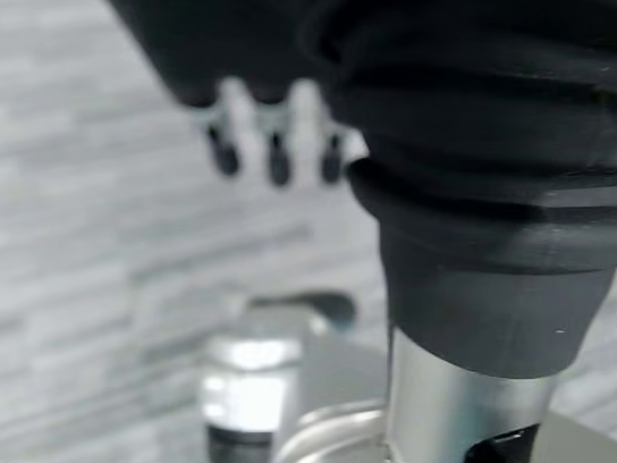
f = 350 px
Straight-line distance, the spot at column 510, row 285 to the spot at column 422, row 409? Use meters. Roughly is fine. 0.05
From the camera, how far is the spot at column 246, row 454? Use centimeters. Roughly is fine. 25
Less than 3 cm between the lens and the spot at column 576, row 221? No.
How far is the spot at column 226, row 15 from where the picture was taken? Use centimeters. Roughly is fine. 8
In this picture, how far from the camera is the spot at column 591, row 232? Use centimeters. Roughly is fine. 7
